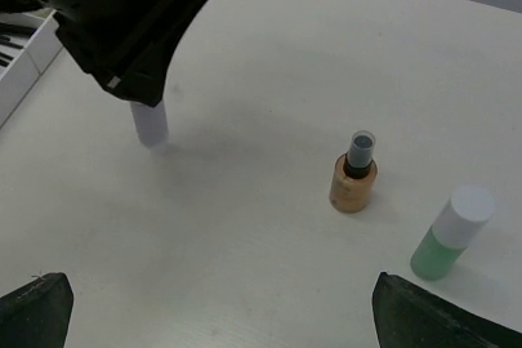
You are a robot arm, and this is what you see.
From the jaws, the green-white bottle at x=450, y=233 is off to the right as seen in the photo.
If the robot picked up the green-white bottle at x=450, y=233, it would carry it to the dark cap at x=352, y=173 by moving it to the left in the frame.
Toward the dark cap at x=352, y=173, the green-white bottle at x=450, y=233 must move in the image in this vertical direction: up.
